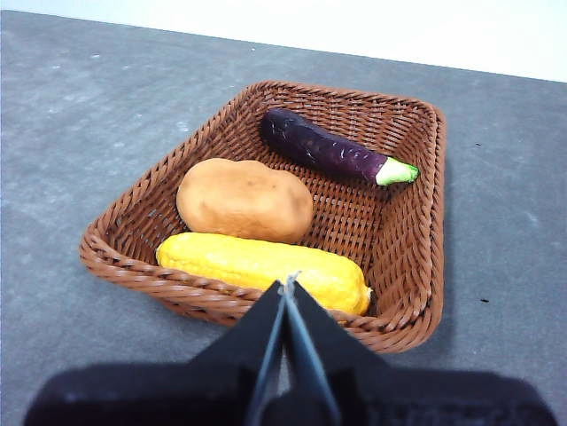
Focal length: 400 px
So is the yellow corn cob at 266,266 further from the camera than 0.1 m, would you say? yes
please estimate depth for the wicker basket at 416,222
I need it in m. It's roughly 0.246 m from the lens.
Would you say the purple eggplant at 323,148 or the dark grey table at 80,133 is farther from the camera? The dark grey table, by depth.
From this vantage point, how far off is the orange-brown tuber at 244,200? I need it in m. The orange-brown tuber at 244,200 sits about 0.245 m away.
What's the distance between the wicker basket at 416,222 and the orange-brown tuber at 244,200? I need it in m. That's roughly 0.107 m.
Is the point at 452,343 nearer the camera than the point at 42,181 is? yes
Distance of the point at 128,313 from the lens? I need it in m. Maybe 0.251 m.
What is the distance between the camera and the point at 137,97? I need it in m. It's roughly 0.520 m from the lens.
